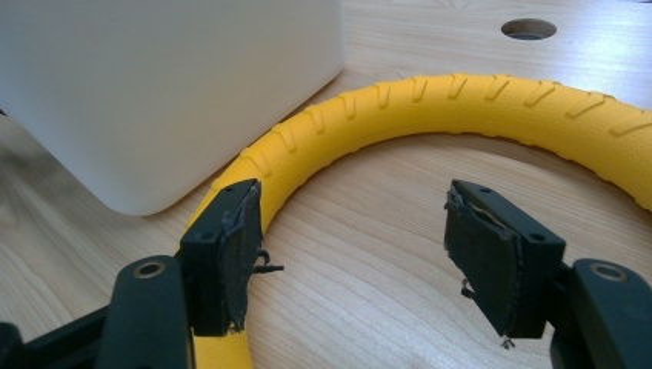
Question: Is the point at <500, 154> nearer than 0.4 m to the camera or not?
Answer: Yes

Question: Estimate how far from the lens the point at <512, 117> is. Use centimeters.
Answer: Approx. 21.0 cm

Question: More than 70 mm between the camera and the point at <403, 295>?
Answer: Yes

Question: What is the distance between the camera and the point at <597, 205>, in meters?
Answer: Approx. 0.189 m

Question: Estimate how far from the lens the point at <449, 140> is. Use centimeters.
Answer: Approx. 24.1 cm

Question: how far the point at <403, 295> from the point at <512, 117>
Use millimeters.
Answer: Approx. 133 mm

